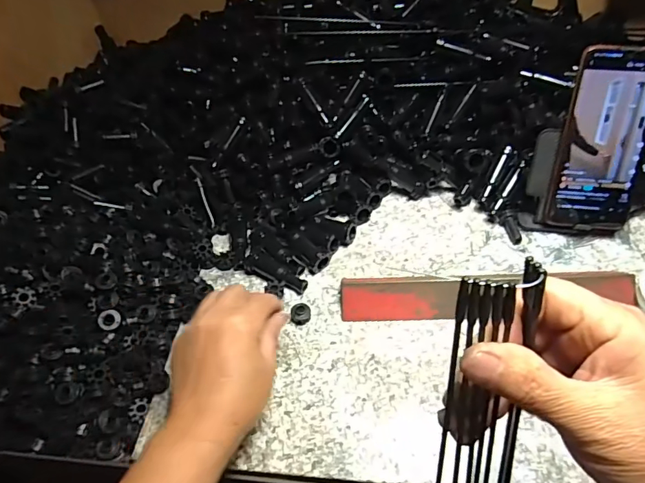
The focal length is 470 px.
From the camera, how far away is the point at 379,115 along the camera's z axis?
57.6 centimetres

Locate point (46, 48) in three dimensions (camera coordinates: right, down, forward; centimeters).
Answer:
(-37.1, -25.9, 62.8)

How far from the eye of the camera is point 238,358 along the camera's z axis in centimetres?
31.3

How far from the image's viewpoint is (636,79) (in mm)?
419

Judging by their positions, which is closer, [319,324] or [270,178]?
[319,324]

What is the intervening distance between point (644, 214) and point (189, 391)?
0.49 metres

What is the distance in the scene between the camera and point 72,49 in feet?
2.25

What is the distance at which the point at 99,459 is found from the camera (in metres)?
0.38

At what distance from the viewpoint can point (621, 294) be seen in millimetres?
421

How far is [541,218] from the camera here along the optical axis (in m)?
0.48

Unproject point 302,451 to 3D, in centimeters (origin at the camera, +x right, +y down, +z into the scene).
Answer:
(-1.5, 15.9, 35.5)

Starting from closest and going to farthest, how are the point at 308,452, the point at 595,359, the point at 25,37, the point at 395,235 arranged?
the point at 595,359
the point at 308,452
the point at 395,235
the point at 25,37

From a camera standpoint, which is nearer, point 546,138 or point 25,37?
point 546,138

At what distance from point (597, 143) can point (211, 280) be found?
400 mm

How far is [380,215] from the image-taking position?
53.0cm

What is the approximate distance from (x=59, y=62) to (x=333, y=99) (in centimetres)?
39.9

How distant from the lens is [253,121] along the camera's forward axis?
0.54 meters

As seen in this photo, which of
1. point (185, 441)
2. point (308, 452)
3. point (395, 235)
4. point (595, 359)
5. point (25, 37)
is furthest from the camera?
point (25, 37)

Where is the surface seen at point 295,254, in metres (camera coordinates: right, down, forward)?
(-0.027, 0.014, 0.476)

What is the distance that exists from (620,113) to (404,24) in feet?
0.84

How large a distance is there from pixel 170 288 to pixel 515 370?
345 millimetres

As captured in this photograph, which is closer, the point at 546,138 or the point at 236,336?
the point at 236,336

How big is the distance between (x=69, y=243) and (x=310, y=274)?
23.2 centimetres
